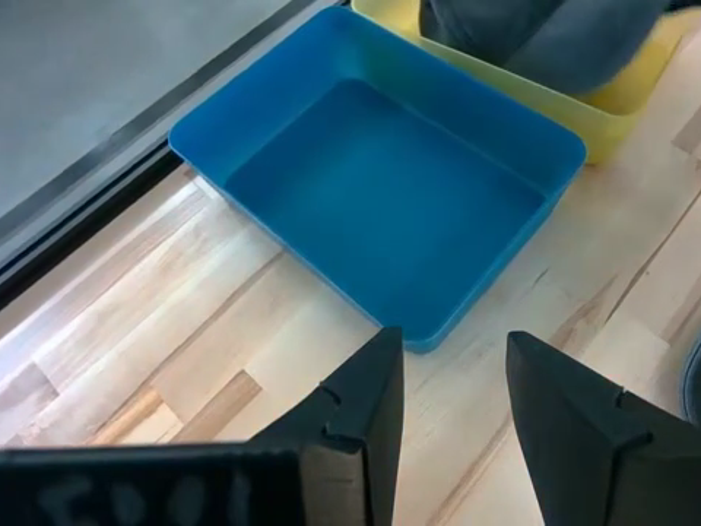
What's the left-right separation from the fingertips to the yellow bin @ (596, 123)?
4.8 inches to the right
What's the left-right separation from the fingertips to the blue bin @ (386, 192)?
1.5 inches to the left
How far does the hand have to reach forward to get level with the yellow bin @ (596, 123)?
10.5 inches
Need the vertical delta between the gripper's pointing axis and the yellow bin @ (596, 123) in tool coordinates.
1.4 inches up
